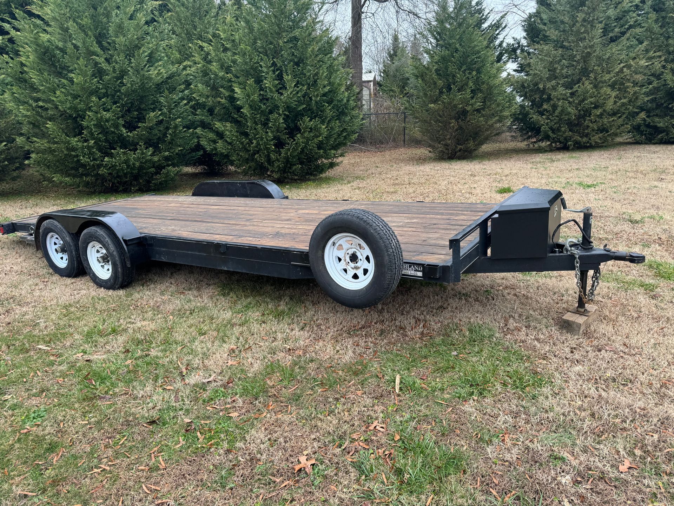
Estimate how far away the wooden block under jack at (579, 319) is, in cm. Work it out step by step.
Edge pixels: (593, 305), (567, 331)
Real size ≈ 26.7 cm
Size in the image = √((593 − 567)² + (331 − 305)²) = 37 px
Focal length ≈ 470 px
Depth = focal length × real size / size in the image = 470 × 26.7 / 37 = 339.2 cm
